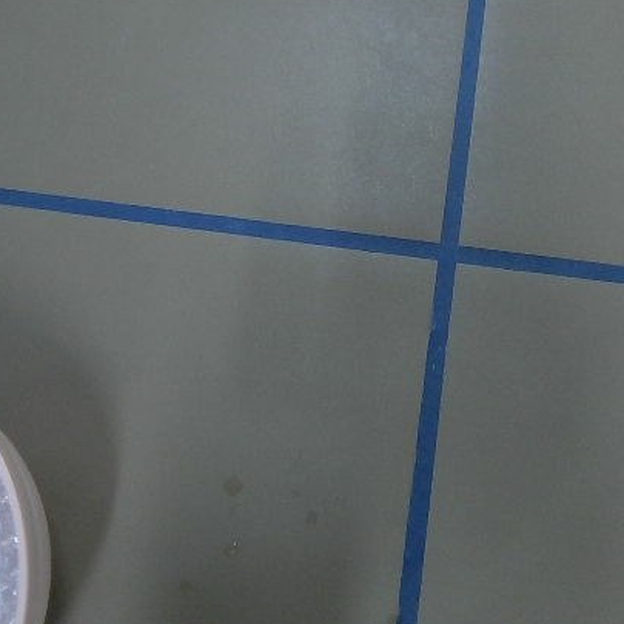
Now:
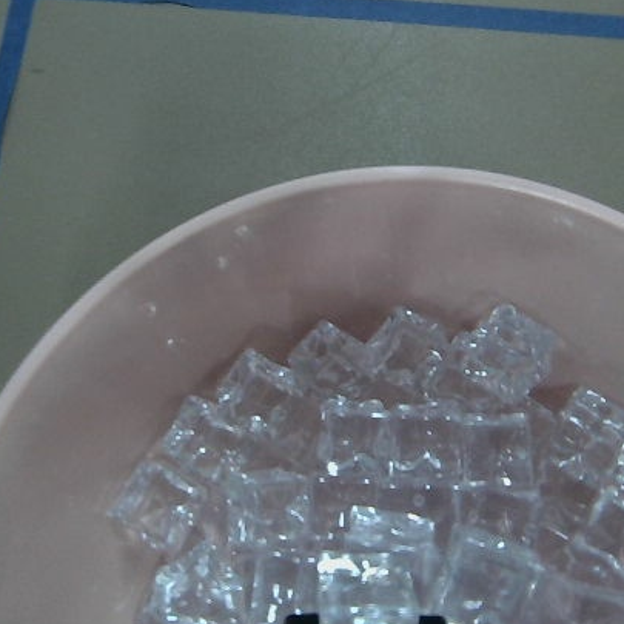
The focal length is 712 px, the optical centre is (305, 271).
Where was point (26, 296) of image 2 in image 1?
out of view
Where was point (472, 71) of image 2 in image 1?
[53, 243]
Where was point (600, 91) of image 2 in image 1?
[133, 262]
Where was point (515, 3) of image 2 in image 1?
[93, 197]
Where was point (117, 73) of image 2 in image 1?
out of view
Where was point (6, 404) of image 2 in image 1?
out of view
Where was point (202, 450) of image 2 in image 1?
out of view
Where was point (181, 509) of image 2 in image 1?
out of view
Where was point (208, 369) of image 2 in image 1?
out of view
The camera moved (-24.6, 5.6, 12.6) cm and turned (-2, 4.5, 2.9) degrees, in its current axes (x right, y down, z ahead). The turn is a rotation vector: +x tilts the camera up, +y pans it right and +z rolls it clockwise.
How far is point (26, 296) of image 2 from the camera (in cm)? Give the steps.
Match in image 1: out of view, so can't triangulate
Estimated depth ≈ 25.7 cm
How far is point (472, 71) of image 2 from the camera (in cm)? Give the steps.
Match in image 1: (53, 243)
Lens distortion: small
Without the rotation = (53, 243) rotated by (2, -4.5, -2.9) degrees = (-14, 231)
Parallax in x = -14 − 472 = -486 px
Pixels from centre = -14 − 305 = -319 px
Depth = (focal length × move right − pixels from centre × move ahead) ÷ parallax = (712 × (-24.6) − (-319) × 12.6) ÷ (-486) = (-17515.2 − (-4019.4)) ÷ (-486) = -13495.8 ÷ (-486) = 27.8 cm
